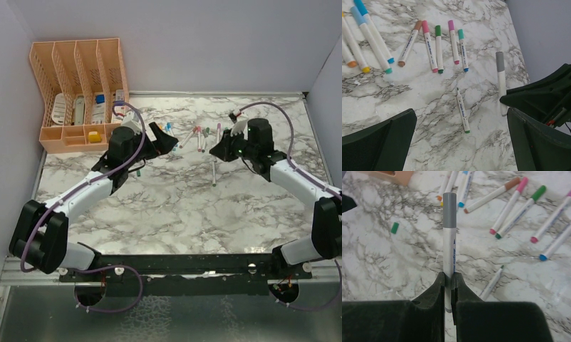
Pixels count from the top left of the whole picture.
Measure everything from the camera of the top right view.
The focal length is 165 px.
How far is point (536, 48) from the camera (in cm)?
71.9
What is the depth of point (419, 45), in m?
0.360
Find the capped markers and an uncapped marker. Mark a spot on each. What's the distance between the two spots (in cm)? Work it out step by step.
Capped markers: pixel (438, 47), depth ≈ 38.6 cm
Uncapped marker: pixel (462, 112), depth ≈ 39.2 cm
Difference across the image ≈ 16.3 cm
Depth difference = 39.2 - 38.6 = 0.6 cm
Straight-line distance = √(difference across the image² + depth difference²) = √(16.3² + 0.6²) = 16.3 cm
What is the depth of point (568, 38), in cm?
63.5
